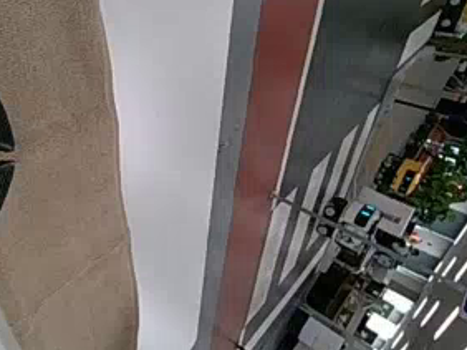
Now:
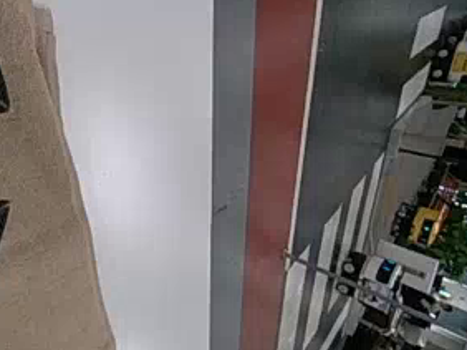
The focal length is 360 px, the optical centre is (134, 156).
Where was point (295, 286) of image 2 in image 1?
[279, 224]
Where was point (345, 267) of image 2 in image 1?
[326, 211]
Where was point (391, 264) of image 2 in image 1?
[370, 209]
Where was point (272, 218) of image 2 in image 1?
[264, 160]
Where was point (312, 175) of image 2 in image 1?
[306, 120]
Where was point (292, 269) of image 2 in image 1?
[277, 209]
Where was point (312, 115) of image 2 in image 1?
[313, 60]
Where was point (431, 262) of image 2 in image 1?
[407, 210]
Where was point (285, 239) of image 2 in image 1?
[274, 182]
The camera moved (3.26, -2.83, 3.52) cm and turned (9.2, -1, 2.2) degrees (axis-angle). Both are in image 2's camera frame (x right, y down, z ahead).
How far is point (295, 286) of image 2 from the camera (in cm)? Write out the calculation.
Same point in image 1: (279, 224)
Lens distortion: small
Without the rotation = (279, 224) rotated by (-9.2, 1, -2.2) degrees = (297, 281)
Shift in y = 281 - 286 = -5 px, too small to triangulate
Estimated depth: about 393.4 cm
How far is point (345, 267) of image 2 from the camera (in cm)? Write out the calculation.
Same point in image 1: (326, 211)
Lens distortion: small
Without the rotation = (326, 211) rotated by (-9.2, 1, -2.2) degrees = (345, 265)
Shift in y = 265 - 267 = -2 px, too small to triangulate
Estimated depth: about 548.1 cm
